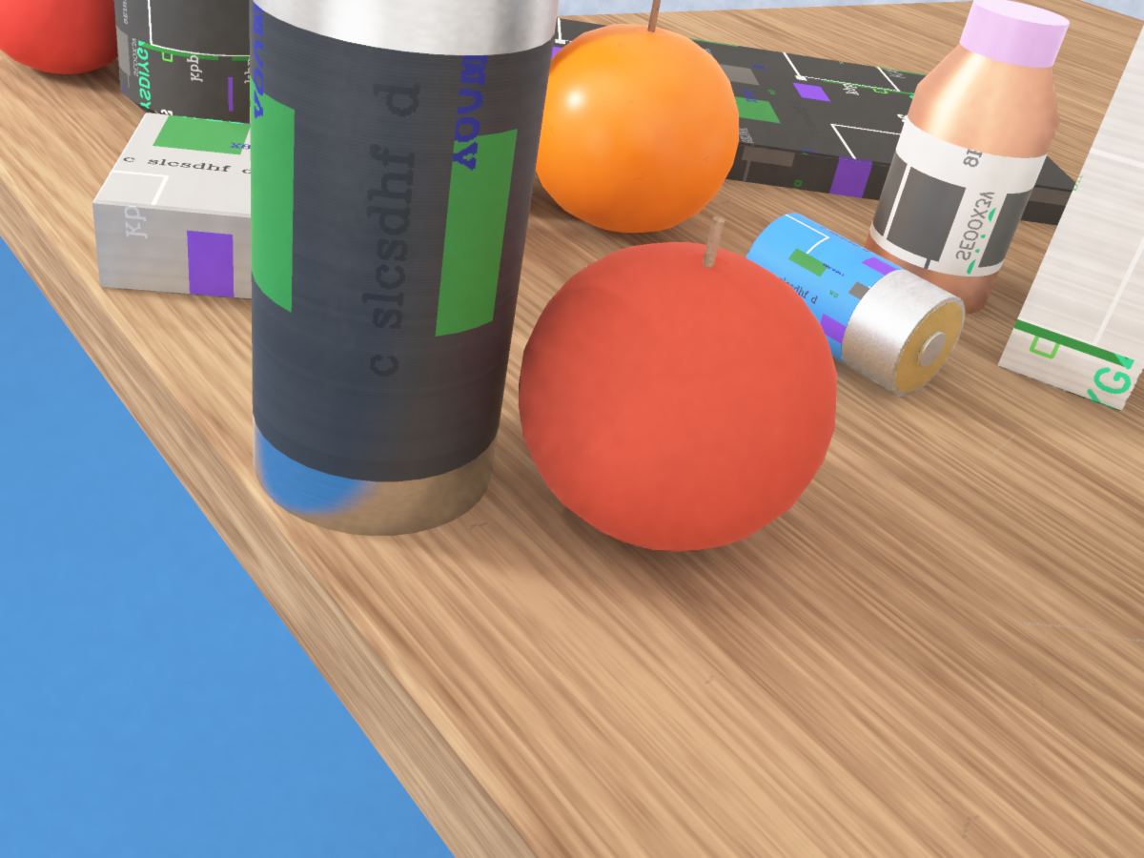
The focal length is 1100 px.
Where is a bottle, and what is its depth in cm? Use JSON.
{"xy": [971, 152], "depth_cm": 35.2}
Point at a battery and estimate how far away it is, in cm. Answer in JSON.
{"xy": [864, 303], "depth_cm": 31.9}
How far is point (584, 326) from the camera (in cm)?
22.2
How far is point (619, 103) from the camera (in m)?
0.352
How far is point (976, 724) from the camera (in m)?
0.222
